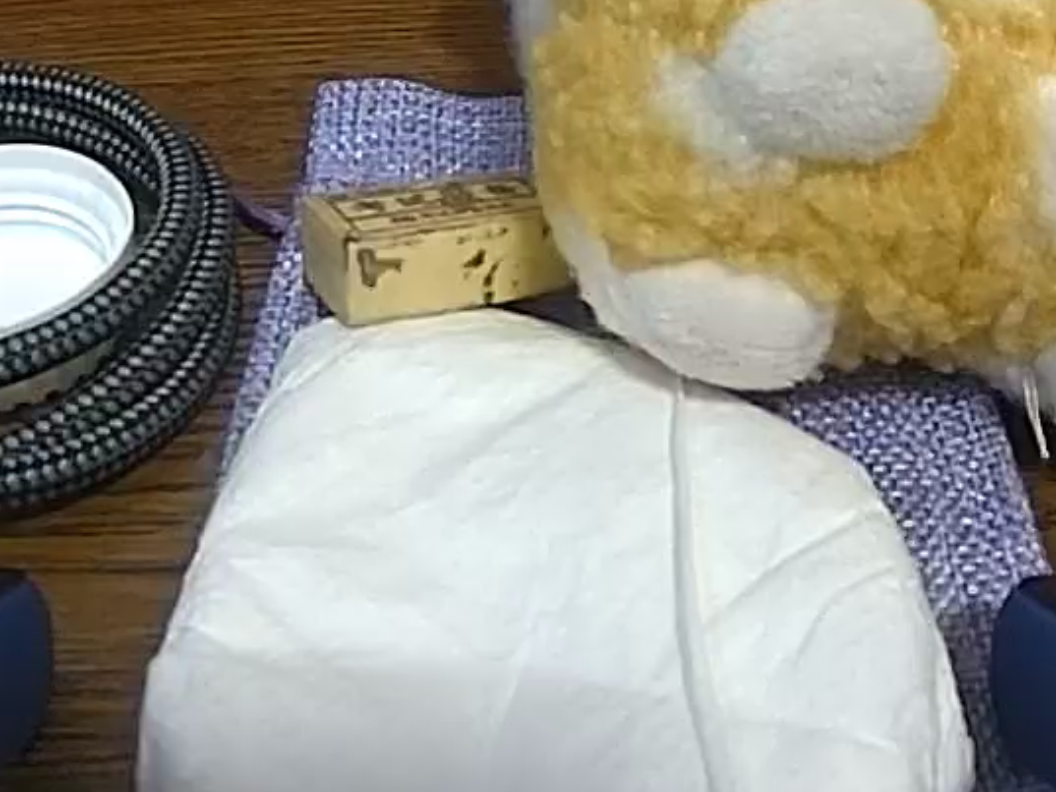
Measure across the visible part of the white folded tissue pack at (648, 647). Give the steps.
Actual size ~ 7.5 cm
Opposite edges: (144, 692), (934, 623)
Size in pixels = sqrt((934 - 144)**2 + (692 - 623)**2) = 793 px
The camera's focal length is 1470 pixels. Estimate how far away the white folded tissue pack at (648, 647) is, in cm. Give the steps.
Depth = focal length * actual size / size in pixels = 1470 * 7.5 / 793 = 13.9 cm
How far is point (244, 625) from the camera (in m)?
0.13
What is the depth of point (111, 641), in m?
0.16
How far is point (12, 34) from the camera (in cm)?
26.0
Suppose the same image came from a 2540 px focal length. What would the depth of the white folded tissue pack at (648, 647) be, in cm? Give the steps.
Depth = focal length * actual size / size in pixels = 2540 * 7.5 / 793 = 24.0 cm
